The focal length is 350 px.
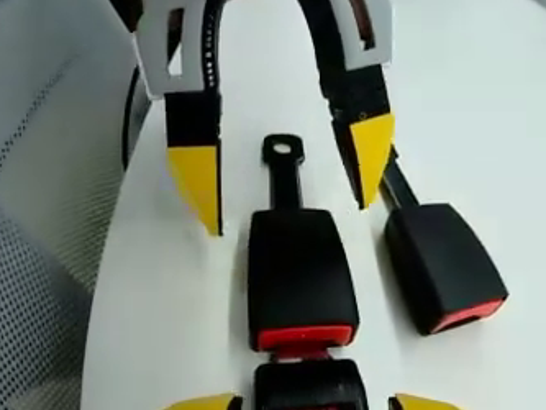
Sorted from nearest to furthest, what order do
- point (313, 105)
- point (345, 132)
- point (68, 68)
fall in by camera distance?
1. point (345, 132)
2. point (68, 68)
3. point (313, 105)

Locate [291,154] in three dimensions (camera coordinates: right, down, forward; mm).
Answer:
(12, -35, 242)

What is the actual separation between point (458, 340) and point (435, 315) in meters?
0.036

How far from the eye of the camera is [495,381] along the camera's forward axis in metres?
0.150

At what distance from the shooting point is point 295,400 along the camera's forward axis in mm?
121

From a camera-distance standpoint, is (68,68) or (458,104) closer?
(68,68)

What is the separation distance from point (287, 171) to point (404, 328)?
12.4 cm

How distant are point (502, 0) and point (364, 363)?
110.7 cm

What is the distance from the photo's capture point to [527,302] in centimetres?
18.1

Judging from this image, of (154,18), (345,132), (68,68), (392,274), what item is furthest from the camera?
(68,68)

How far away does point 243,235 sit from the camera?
20.8 cm

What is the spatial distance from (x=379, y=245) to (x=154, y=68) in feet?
0.524

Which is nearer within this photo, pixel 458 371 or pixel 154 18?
pixel 154 18

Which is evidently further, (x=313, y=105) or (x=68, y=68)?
(x=313, y=105)

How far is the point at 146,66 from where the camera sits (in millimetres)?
126

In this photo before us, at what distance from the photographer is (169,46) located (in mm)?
125

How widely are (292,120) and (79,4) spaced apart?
20.8cm

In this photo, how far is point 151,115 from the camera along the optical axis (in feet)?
0.906

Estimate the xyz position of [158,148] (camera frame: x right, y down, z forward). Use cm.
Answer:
(-8.7, -4.3, 25.3)

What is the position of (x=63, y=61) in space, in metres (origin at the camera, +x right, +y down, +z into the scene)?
(-0.160, -0.110, 0.212)

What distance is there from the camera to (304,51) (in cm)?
35.6

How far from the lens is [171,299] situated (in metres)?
0.181

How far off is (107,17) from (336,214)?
255 millimetres
